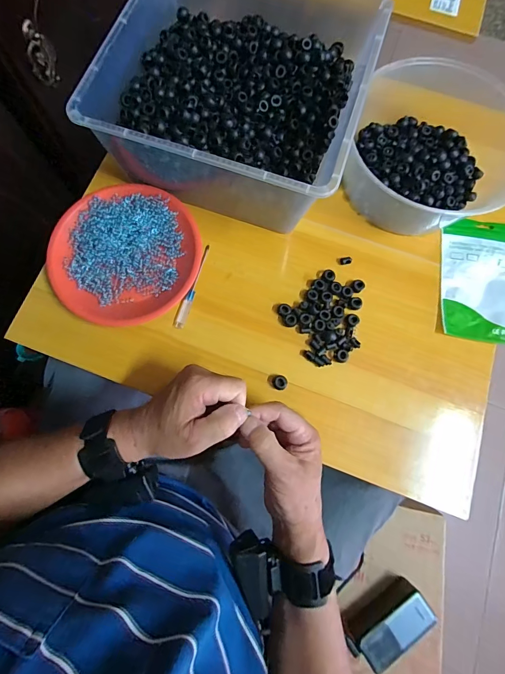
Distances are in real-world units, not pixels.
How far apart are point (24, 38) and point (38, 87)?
0.07 meters

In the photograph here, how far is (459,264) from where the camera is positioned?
0.49 metres

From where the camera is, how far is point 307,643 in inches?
13.74

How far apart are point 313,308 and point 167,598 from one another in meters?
0.33

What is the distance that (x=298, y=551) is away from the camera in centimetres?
35.3

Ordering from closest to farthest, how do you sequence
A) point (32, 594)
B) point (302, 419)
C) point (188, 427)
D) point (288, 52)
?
point (32, 594)
point (188, 427)
point (302, 419)
point (288, 52)

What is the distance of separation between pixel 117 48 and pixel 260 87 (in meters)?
0.19

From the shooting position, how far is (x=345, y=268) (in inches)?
18.68

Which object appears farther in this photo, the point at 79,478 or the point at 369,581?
the point at 369,581

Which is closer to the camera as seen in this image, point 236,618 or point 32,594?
point 32,594

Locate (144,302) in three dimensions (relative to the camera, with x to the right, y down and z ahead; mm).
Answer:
(-143, -47, 444)

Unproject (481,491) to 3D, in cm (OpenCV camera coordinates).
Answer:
(56.0, 37.1, 94.1)

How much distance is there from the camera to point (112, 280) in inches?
17.54

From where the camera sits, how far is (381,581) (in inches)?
25.96

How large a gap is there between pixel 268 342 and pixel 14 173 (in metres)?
0.52

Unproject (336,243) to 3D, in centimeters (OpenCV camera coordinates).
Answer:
(11.8, -13.5, 48.7)

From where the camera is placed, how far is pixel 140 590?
28.5 cm

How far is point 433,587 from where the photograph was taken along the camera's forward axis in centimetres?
66.4

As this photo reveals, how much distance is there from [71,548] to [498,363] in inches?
40.99

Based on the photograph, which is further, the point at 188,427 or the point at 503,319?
the point at 503,319

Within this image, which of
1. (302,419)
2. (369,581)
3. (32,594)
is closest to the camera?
(32,594)

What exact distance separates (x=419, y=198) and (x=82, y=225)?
460 millimetres

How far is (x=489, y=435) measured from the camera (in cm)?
94.3
